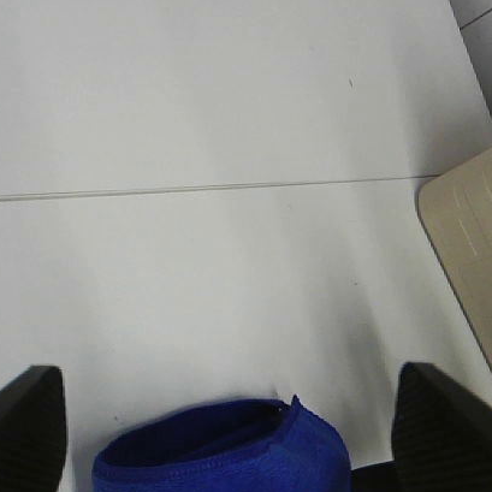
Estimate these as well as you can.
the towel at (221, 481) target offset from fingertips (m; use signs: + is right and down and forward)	-0.002, 0.119, 0.111
